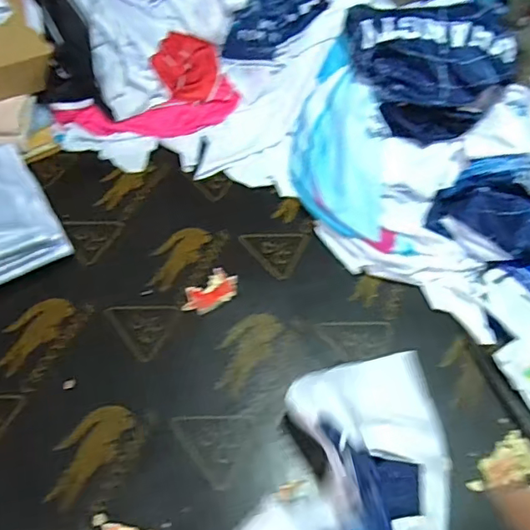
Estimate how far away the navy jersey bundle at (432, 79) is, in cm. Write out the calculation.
Endpoints: (350, 60), (517, 60)
Actual span: about 22.9 cm
Span in pixels = 517 - 350 = 167 px
Focal length: about 530 px
Depth = focal length * actual span / span in pixels = 530 * 22.9 / 167 = 72.7 cm
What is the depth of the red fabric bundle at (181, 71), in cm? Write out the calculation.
Endpoints: (185, 34), (185, 102)
Actual span: about 11.1 cm
Span in pixels = 102 - 34 = 68 px
Depth = focal length * actual span / span in pixels = 530 * 11.1 / 68 = 86.5 cm
